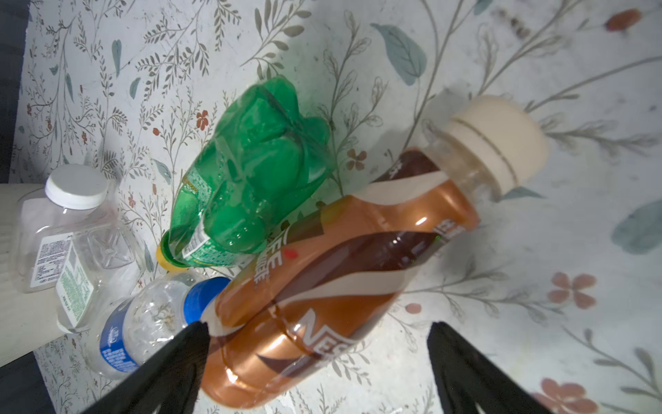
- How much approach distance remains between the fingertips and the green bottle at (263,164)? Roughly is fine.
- 3cm
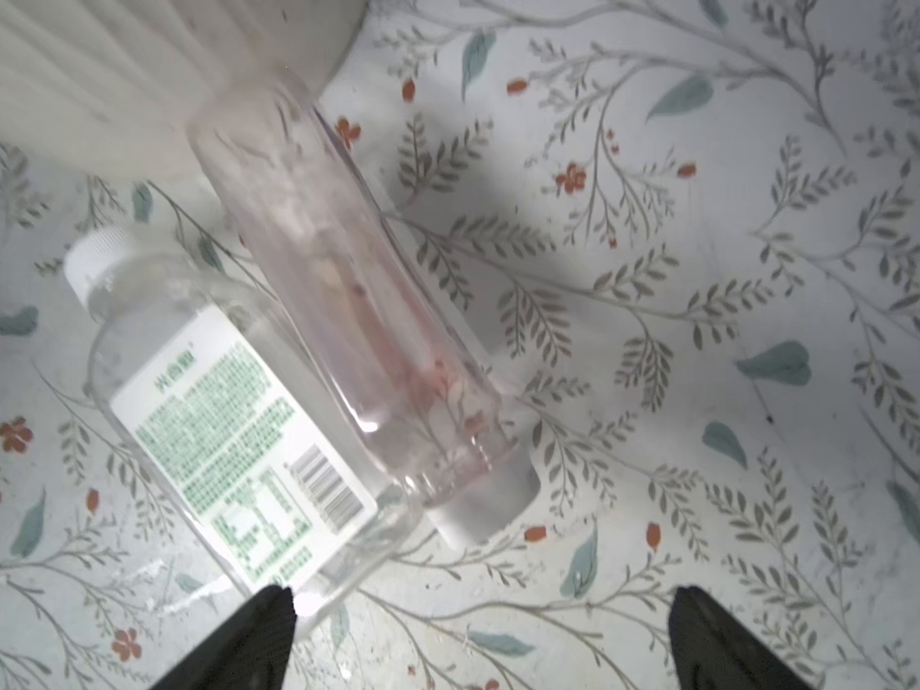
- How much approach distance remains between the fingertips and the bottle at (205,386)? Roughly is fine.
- 7cm
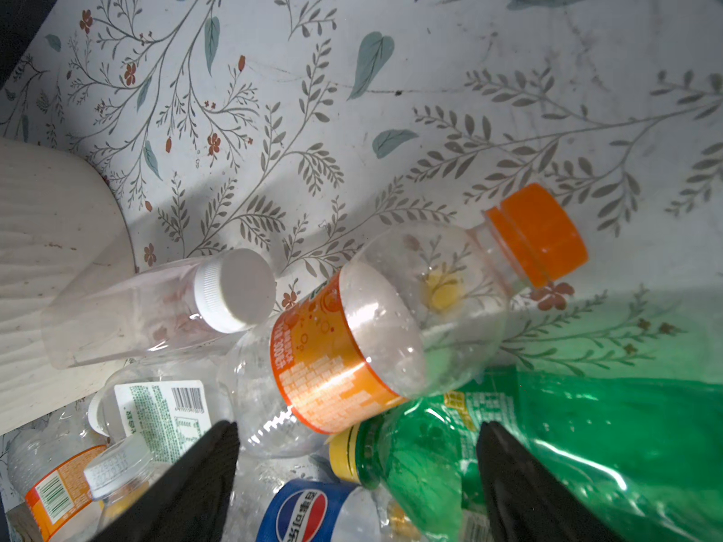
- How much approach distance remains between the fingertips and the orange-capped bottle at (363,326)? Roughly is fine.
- 2cm
